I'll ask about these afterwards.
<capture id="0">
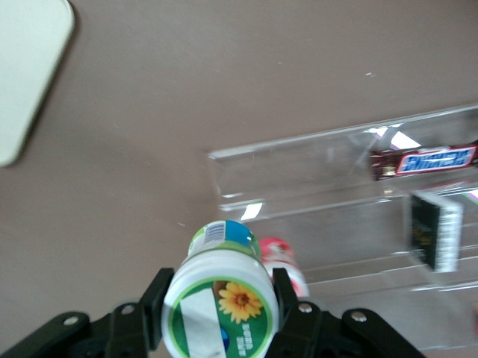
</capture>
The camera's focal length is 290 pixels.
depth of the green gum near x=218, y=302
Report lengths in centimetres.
12.6 cm.

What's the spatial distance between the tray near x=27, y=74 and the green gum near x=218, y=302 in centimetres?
45.5 cm.

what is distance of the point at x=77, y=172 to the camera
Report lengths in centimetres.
43.4 cm.

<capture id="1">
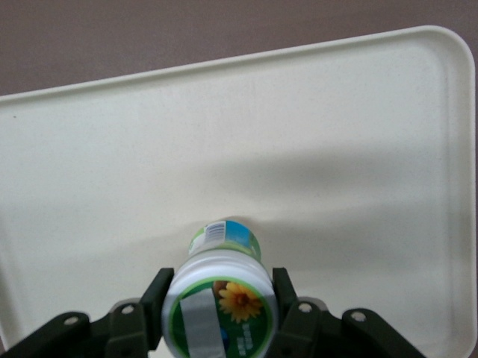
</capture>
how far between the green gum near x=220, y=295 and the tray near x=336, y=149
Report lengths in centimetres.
14.1 cm.

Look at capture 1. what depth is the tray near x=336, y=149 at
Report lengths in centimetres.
21.5 cm.

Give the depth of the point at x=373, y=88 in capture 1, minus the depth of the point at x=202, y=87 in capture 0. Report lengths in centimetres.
-19.8 cm.

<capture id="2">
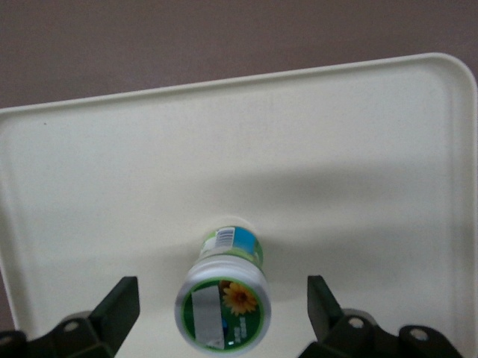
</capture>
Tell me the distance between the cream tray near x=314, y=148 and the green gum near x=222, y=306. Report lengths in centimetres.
13.6 cm.

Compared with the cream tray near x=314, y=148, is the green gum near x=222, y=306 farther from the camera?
No.

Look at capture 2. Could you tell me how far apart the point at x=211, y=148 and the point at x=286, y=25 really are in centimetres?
11.0 cm.

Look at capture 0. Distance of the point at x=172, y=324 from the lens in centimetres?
12.5 cm.

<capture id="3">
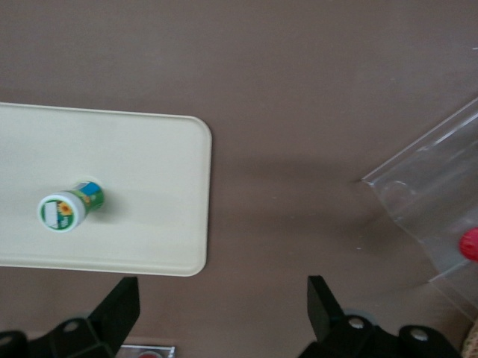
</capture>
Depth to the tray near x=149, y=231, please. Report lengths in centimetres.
47.8 cm.

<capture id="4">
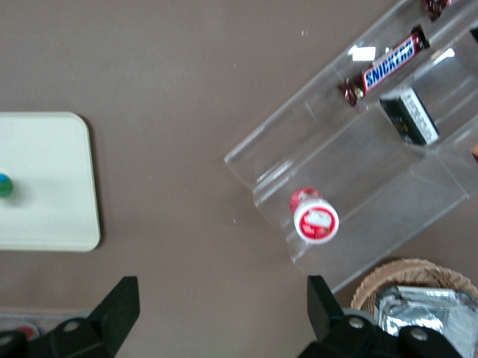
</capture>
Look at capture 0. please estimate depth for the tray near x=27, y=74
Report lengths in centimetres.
40.6 cm.

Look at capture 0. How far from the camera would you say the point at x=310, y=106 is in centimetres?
40.6 cm.

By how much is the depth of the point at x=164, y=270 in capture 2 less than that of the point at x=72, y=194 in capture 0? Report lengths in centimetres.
19.7 cm.

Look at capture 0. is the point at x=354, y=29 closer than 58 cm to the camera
Yes.

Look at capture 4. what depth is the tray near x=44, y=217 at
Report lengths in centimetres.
56.3 cm.

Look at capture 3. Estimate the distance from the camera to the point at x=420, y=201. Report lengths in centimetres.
47.5 cm.

